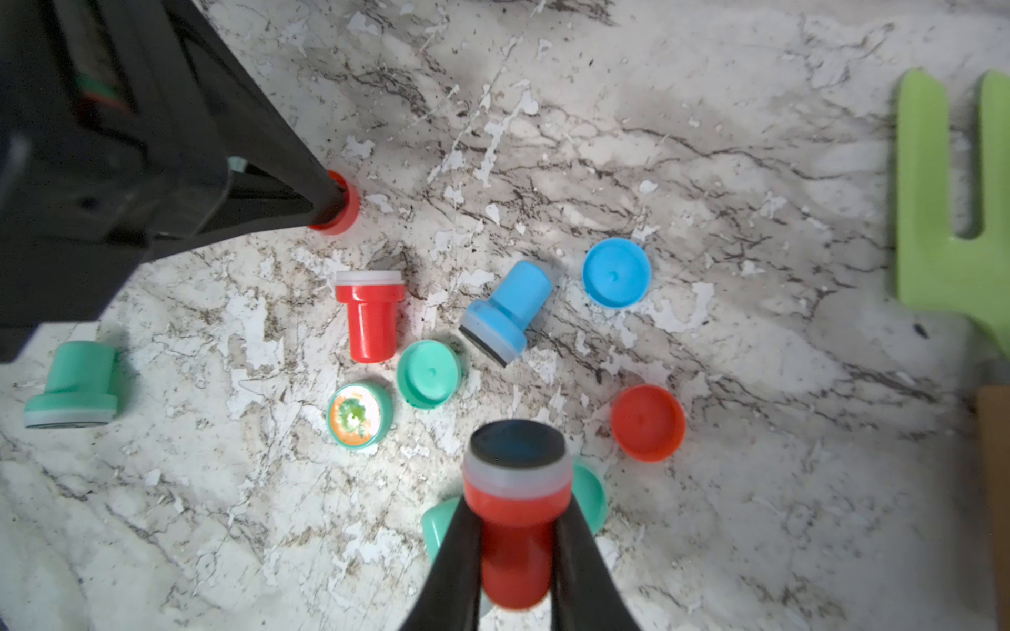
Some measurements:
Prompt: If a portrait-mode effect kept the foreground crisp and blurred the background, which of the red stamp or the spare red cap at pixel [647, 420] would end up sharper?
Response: the red stamp

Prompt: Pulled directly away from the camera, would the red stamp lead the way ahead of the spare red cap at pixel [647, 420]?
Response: no

